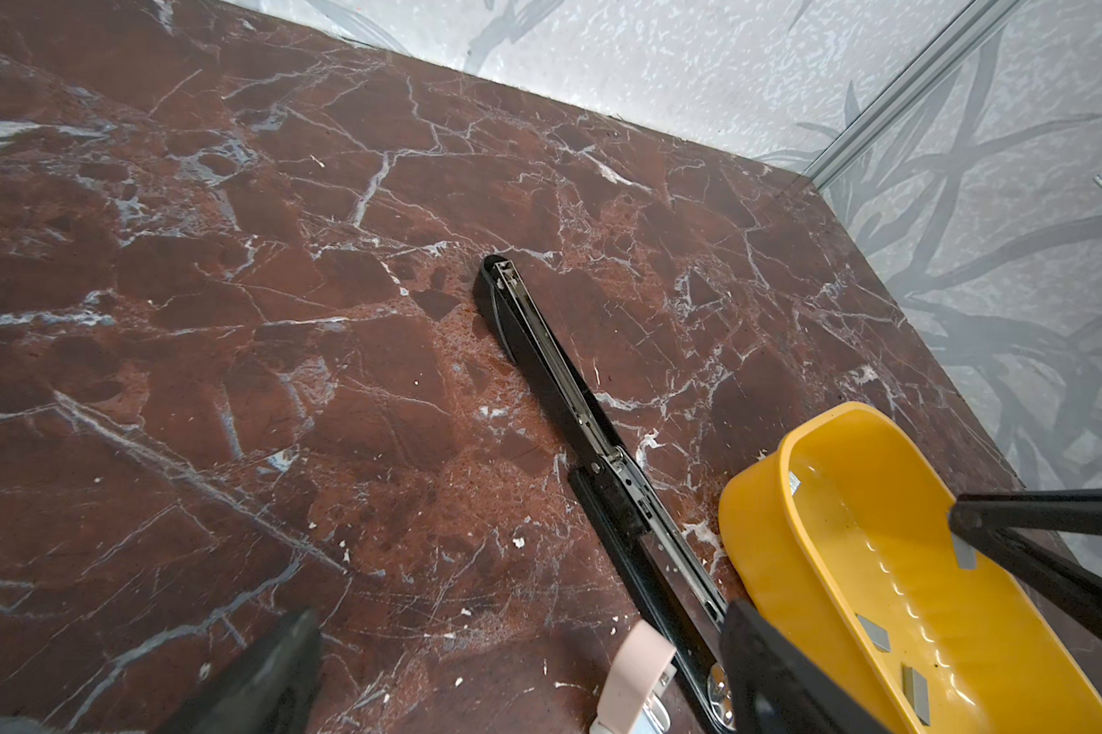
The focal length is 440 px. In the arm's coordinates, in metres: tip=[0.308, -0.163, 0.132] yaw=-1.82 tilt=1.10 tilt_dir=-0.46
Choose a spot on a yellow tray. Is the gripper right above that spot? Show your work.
Yellow tray: at (839, 549)
Going straight down, the gripper lands at: (407, 663)
Offset right in the image ≈ 0.308 m
Offset up in the image ≈ 0.068 m
Image right, in the arm's axes = (cos(yaw), sin(yaw)) = (cos(-1.82), sin(-1.82)) = (-0.247, -0.969)
Image up, in the arm's axes = (-sin(yaw), cos(yaw)) = (0.969, -0.247)
Move = offset right × image right + offset up × image up = 0.308 × (-0.247, -0.969) + 0.068 × (0.969, -0.247) = (-0.010, -0.315) m
Target = tip + move = (0.308, -0.163) + (-0.010, -0.315) = (0.298, -0.478) m
Length of the move = √((-0.010)² + (-0.315)²) = 0.315 m
Lined up (within 0.02 m)? 0.315 ≥ 0.02, so no
